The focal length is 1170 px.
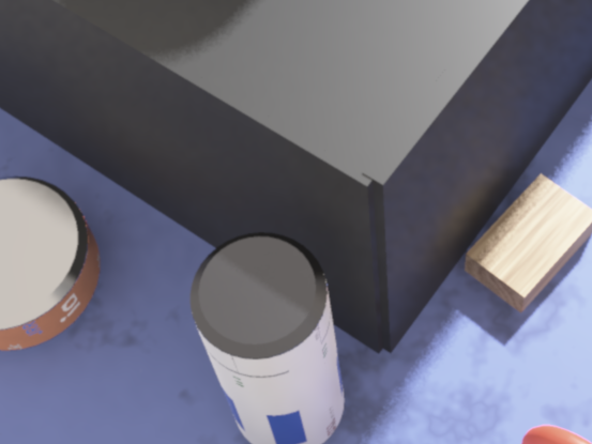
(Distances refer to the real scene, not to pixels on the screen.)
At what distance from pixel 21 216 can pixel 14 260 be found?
0.080 feet

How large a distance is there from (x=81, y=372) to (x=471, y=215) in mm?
207

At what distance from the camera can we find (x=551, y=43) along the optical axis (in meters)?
0.526

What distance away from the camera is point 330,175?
44.2 centimetres

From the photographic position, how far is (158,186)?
0.589 meters

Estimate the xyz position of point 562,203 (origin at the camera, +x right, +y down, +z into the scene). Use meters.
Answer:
(0.133, -0.009, 0.583)

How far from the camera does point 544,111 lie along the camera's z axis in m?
0.583

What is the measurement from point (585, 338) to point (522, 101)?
123mm

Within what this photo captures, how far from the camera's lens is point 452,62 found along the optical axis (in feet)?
1.474

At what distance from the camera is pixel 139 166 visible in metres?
0.583

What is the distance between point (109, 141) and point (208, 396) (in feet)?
0.441

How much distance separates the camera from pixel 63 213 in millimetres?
587

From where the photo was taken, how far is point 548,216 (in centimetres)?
58.1

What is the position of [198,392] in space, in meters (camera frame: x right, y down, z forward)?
(-0.047, 0.083, 0.575)

